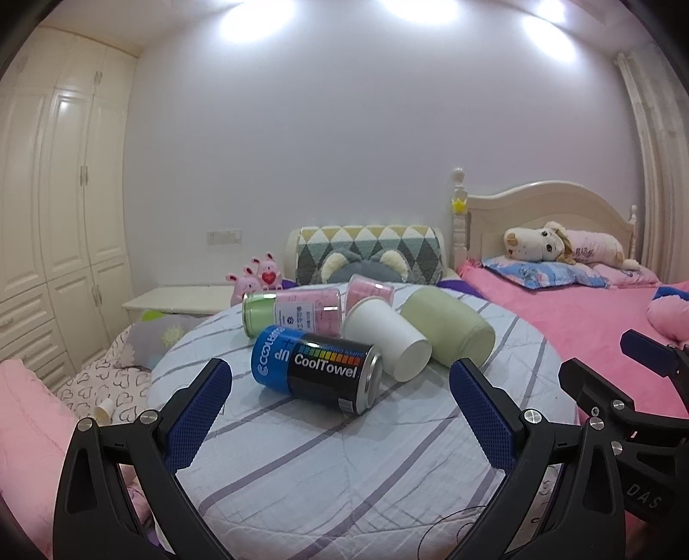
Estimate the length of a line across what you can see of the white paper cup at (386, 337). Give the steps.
True size: about 10.4 cm
Endpoints: (351, 309), (423, 368)
Size in pixels = sqrt((423 - 351)^2 + (368 - 309)^2) = 93 px
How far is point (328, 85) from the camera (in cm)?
113.6
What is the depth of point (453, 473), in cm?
14.1
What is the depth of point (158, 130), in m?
1.27
